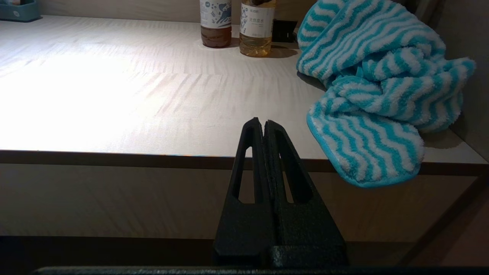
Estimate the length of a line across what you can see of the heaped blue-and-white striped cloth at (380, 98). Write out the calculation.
Real span ~ 23.1 cm
Edges: (297, 38), (427, 132)
Span in pixels = sqrt((427 - 297)**2 + (132 - 38)**2) = 160 px
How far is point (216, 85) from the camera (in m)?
0.389
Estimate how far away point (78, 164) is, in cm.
26.3
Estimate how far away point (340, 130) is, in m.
0.294
